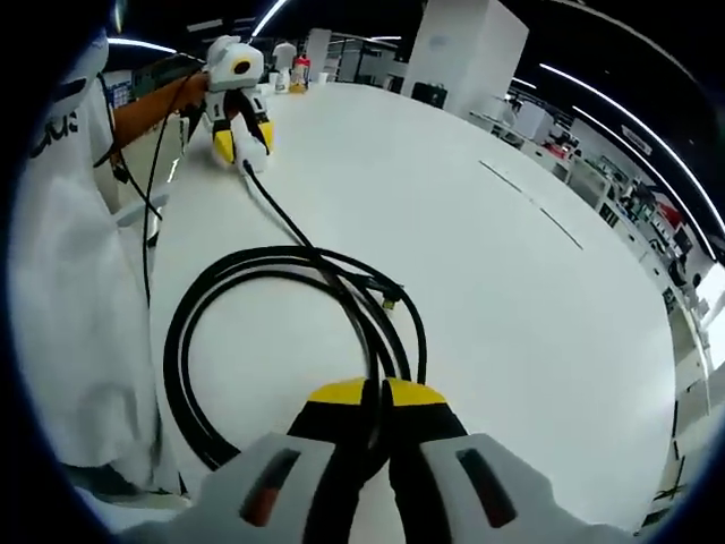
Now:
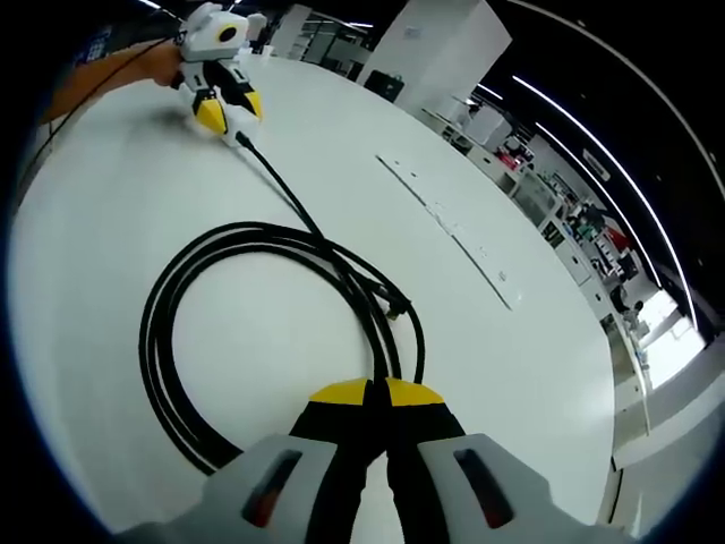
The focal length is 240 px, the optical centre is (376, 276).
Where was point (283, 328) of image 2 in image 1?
[496, 238]
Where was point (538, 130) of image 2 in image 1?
[577, 114]
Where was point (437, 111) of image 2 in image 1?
[484, 112]
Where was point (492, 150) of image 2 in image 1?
[540, 142]
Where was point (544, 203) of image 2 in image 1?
[596, 186]
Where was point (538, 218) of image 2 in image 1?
[593, 202]
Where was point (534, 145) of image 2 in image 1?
[576, 130]
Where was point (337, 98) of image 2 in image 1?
[419, 116]
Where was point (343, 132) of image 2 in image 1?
[450, 145]
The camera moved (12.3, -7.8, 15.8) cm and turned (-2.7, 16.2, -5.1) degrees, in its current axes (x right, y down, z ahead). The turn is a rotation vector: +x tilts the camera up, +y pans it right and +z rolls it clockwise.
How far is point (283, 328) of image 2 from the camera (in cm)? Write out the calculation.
Same point in image 1: (496, 238)
Lens distortion: too large to triangulate
Estimated depth: about 12.7 cm
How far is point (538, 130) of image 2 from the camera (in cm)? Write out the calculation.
Same point in image 1: (577, 114)
Lens distortion: too large to triangulate
Estimated depth: about 463.9 cm
